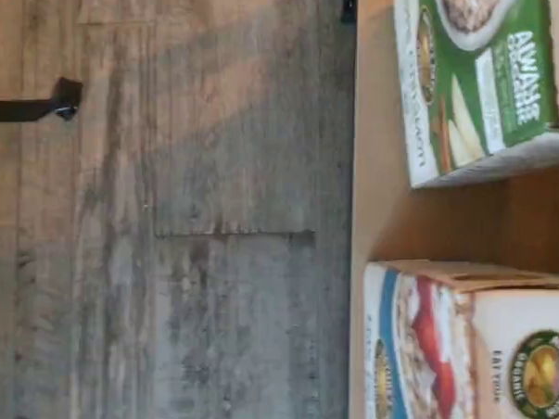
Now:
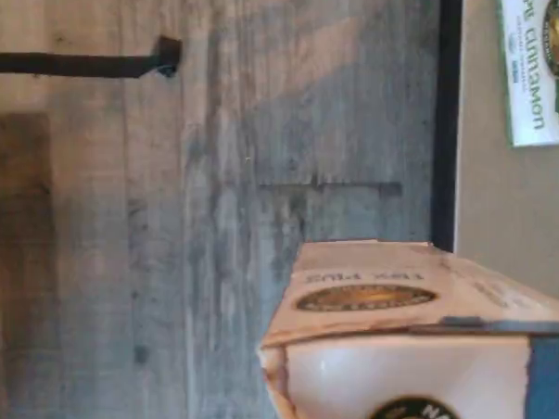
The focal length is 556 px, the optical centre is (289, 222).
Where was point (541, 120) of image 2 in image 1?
[423, 156]
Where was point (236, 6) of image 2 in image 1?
[140, 46]
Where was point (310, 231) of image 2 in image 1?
[212, 285]
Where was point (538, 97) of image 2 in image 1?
[419, 130]
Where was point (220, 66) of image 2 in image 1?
[120, 107]
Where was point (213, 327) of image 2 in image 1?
[101, 396]
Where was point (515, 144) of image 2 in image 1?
[412, 185]
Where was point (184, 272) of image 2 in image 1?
[72, 331]
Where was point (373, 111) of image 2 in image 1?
[283, 154]
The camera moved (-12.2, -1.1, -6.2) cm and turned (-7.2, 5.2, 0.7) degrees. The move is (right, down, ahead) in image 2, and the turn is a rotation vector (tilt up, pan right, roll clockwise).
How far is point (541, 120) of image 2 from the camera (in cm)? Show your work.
In image 1: (423, 156)
Lens distortion: small
With the camera's turn undone = (423, 156) rotated by (7.2, -5.2, -0.7) degrees = (372, 84)
Disparity in x = 372 - 541 = -169 px
Pixels from centre = 372 - 289 = 83 px
Depth = (focal length * move right - pixels from centre * move ahead) / disparity = (556 * (-12.2) - 83 * (-6.2)) / (-169) = (-6783.2 - (-514.6)) / (-169) = -6268.6 / (-169) = 37.1 cm
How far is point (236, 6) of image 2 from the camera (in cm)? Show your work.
In image 1: (140, 46)
Lens distortion: small
With the camera's turn undone = (140, 46) rotated by (7.2, -5.2, -0.7) degrees = (72, -39)
Disparity in x = 72 - 236 = -164 px
Pixels from centre = 72 - 289 = -217 px
Depth = (focal length * move right - pixels from centre * move ahead) / disparity = (556 * (-12.2) - (-217) * (-6.2)) / (-164) = (-6783.2 - 1345.4) / (-164) = -8128.6 / (-164) = 49.6 cm
